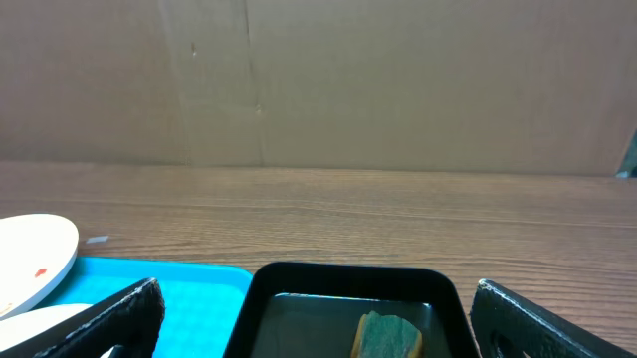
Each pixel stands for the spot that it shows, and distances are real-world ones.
Measured point to point, the point at (496, 290) and the point at (122, 271) are 39.5cm apart.
The segment joining the point at (171, 158) and the point at (340, 32) has a length of 41.2cm.
In terms of distance to the camera, between the point at (620, 227) and the point at (496, 290) the larger belongs to the point at (620, 227).
The vector from the point at (620, 227) to the point at (122, 48) has a length of 81.3cm.
